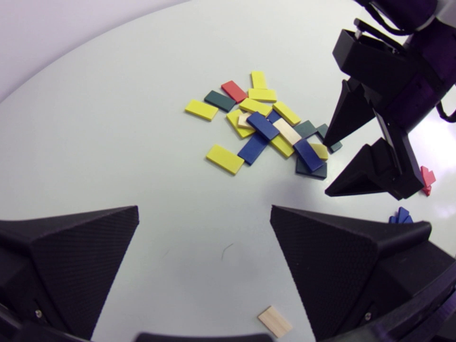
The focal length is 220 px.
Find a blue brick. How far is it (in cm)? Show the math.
Location: (261, 125)
Opposite edges: (251, 114), (274, 137)
Apparent span = √((274 - 251)² + (137 - 114)²) = 33 px
Actual span ≈ 4.1 cm
Depth = focal length × actual span / apparent span = 220 × 4.1 / 33 = 27.3 cm
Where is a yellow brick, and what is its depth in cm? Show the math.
Location: (219, 156)
Opposite edges: (210, 150), (240, 168)
Apparent span = √((240 - 210)² + (168 - 150)²) = 35 px
Actual span ≈ 4.2 cm
Depth = focal length × actual span / apparent span = 220 × 4.2 / 35 = 26.4 cm
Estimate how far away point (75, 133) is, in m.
0.299
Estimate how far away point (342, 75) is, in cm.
32.3
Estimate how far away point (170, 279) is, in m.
0.200
